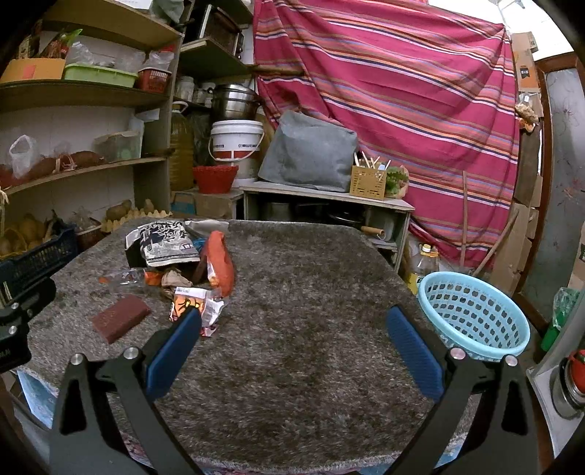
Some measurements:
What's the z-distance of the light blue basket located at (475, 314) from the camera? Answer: Roughly 0.358 metres
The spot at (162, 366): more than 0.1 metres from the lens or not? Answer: No
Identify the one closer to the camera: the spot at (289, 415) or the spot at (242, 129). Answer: The spot at (289, 415)
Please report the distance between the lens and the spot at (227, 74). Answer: Roughly 1.123 metres
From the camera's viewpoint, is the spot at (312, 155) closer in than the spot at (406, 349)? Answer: No
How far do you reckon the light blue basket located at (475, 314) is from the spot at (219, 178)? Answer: Roughly 1.050 metres
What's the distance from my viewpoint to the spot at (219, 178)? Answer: Roughly 0.955 metres
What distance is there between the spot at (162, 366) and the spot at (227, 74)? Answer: Roughly 1.591 metres
